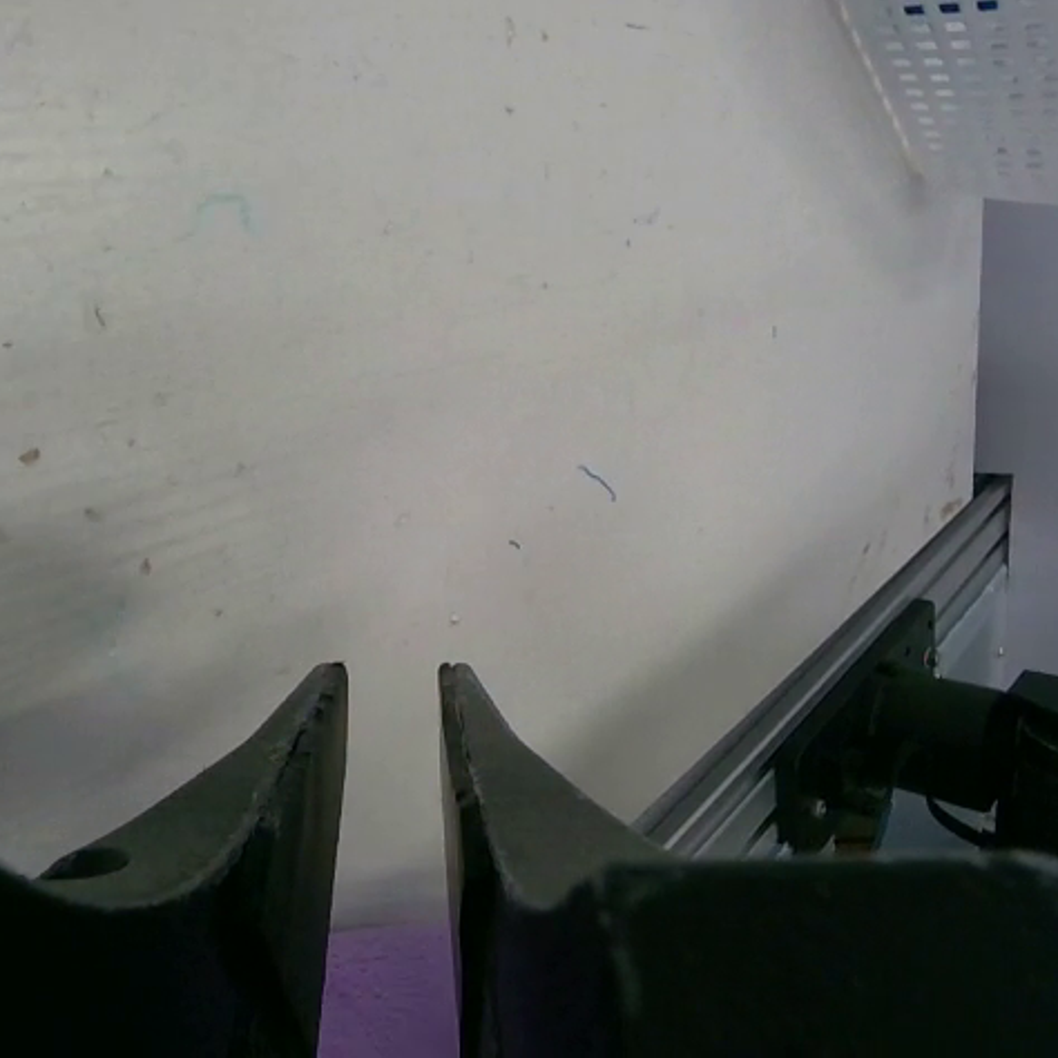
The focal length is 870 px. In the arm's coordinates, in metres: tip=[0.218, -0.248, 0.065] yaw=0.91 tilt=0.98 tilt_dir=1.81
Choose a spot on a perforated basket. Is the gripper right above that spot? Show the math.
Perforated basket: pixel (1012, 88)
Where the gripper would land: (217, 613)
Gap right in the picture ≈ 0.337 m
Gap up in the picture ≈ 0.179 m
Picture right, in the arm's axes = (cos(yaw), sin(yaw)) = (cos(0.91), sin(0.91)) = (0.614, 0.790)
Picture up, in the arm's axes = (-sin(yaw), cos(yaw)) = (-0.790, 0.614)
Move = gap right · picture right + gap up · picture up = 0.337 · (0.614, 0.790) + 0.179 · (-0.790, 0.614) = (0.066, 0.376) m
Target = tip + move = (0.218, -0.248) + (0.066, 0.376) = (0.284, 0.128) m
Length of the move = √(0.066² + 0.376²) = 0.382 m
Lined up (within 0.02 m)? 0.382 ≥ 0.02, so no
